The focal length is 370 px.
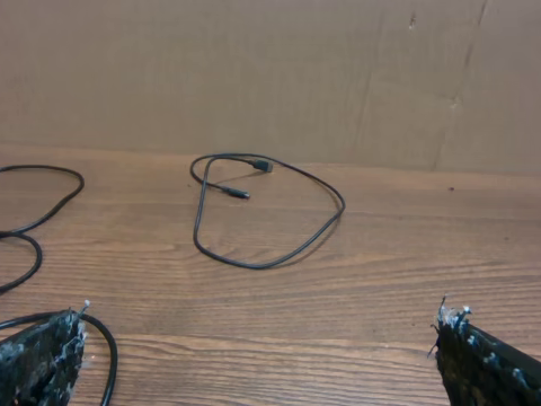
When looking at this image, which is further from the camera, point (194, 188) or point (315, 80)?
point (315, 80)

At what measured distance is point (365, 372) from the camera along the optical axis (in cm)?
28.2

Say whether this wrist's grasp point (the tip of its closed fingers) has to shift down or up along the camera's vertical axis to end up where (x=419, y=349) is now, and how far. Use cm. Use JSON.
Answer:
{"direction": "down", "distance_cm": 8.8}

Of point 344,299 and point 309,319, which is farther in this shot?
point 344,299

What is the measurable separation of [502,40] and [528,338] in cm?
44.6

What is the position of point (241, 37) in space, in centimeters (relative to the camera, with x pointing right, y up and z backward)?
(-4.3, 24.5, -54.3)

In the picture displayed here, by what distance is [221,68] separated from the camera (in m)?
0.562

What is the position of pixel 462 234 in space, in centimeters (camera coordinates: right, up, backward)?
(24.4, -3.9, -46.4)

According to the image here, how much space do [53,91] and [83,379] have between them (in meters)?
0.488

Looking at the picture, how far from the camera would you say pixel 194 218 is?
1.484ft

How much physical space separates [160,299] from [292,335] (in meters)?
0.123

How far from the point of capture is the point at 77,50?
0.547 m

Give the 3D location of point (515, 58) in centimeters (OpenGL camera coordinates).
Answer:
(37.7, 22.3, -56.2)

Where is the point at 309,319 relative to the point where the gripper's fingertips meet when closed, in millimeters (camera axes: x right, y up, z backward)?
(37, -69, -229)

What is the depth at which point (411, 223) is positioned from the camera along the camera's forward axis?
0.477m

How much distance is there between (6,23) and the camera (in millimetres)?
527

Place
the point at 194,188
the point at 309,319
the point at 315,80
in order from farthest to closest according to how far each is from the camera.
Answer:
the point at 315,80
the point at 194,188
the point at 309,319

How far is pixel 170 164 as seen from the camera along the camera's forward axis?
0.582 metres

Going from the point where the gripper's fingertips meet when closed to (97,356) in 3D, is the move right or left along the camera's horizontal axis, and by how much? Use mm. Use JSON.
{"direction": "left", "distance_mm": 130}

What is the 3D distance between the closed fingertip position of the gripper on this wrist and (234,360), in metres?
0.209

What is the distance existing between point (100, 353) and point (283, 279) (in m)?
0.174

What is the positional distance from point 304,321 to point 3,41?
0.594 metres

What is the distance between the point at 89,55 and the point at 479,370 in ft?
2.058

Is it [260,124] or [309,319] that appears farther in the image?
[260,124]

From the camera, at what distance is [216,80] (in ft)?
1.875

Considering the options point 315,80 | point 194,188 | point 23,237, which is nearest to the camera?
point 23,237

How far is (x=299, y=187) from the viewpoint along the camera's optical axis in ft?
1.783
